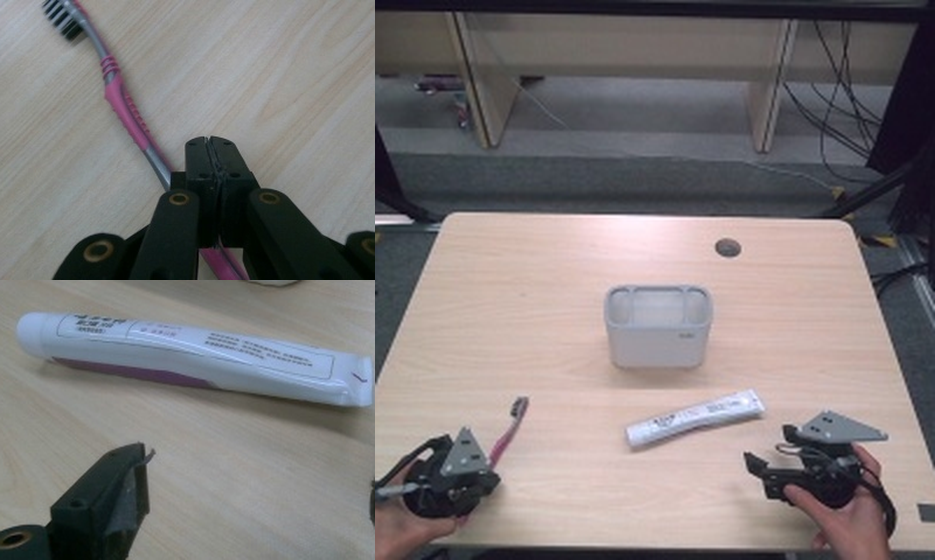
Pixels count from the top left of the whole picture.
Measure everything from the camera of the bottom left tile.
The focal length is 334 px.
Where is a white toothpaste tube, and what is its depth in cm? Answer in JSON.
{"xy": [196, 357], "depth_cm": 16.4}
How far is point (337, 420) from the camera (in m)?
0.161
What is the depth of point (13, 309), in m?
0.258
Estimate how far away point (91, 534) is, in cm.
6.5
